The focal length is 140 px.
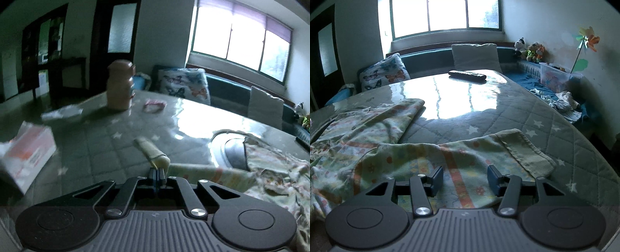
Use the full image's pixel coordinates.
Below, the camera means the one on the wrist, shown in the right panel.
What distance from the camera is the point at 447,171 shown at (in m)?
0.18

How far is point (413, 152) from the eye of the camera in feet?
0.64

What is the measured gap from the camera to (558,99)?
0.96 metres

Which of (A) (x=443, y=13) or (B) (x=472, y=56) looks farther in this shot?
(A) (x=443, y=13)

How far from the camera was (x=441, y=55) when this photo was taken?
5.441 ft

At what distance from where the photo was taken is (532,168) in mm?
164

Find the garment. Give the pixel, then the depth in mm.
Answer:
(391, 139), 231 mm

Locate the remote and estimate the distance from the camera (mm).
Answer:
(467, 74), 499 mm

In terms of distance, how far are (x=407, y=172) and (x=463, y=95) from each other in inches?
10.46

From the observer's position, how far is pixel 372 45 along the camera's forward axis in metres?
1.42

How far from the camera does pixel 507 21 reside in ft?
6.43

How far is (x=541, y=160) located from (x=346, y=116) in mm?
524

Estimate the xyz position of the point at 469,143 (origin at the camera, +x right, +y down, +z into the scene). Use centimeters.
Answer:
(0.5, 1.6, 21.2)

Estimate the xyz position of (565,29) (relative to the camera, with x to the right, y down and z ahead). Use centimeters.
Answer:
(108.0, -112.9, 94.8)

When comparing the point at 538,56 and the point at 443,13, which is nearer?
the point at 538,56

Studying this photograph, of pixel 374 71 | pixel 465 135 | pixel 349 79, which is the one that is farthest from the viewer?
pixel 349 79

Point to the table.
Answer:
[552,124]

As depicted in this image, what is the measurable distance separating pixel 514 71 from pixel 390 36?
2174 millimetres

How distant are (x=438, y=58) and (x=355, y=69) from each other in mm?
1297

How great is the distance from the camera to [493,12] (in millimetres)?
2029
